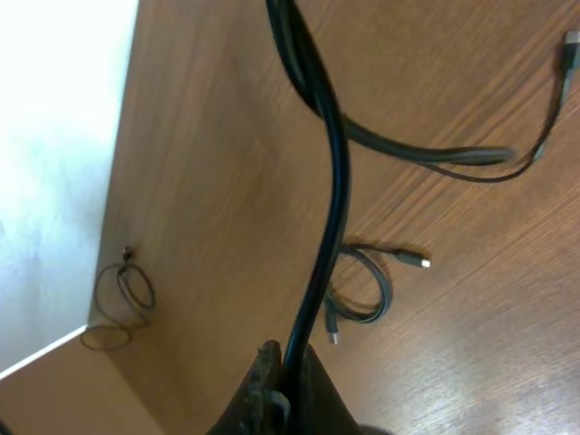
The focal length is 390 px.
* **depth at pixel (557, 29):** 25 centimeters
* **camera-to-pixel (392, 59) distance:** 32 centimeters
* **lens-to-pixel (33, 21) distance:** 43 centimeters
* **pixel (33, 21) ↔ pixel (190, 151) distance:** 22 centimeters
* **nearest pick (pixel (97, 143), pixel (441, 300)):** pixel (441, 300)
